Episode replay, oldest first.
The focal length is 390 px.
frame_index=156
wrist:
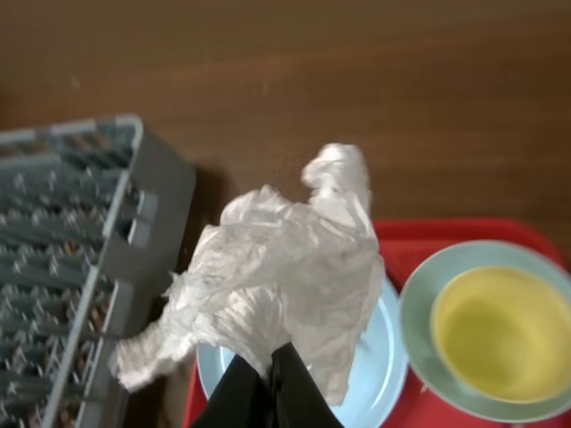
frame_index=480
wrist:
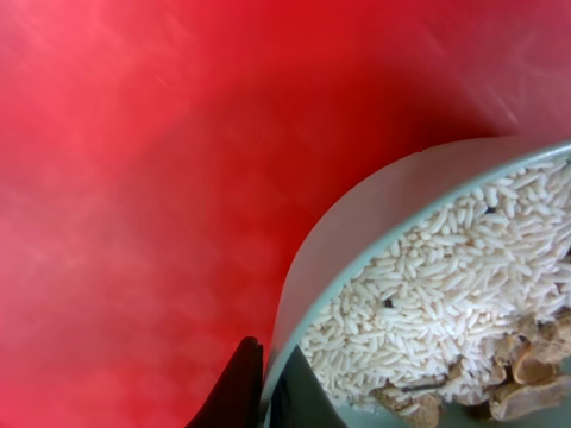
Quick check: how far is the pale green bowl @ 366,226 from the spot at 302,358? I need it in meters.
0.031 metres
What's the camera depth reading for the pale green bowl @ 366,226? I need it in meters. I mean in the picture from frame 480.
0.083 metres
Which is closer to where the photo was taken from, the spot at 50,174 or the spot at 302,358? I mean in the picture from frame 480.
The spot at 302,358
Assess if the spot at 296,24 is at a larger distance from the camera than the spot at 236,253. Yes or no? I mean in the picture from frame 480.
No
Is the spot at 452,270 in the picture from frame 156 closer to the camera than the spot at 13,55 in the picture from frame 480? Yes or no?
No
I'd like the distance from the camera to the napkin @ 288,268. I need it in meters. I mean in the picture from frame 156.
0.117 metres
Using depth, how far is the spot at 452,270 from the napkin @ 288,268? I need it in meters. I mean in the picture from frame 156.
0.219 metres
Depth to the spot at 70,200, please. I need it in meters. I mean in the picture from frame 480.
0.106 metres
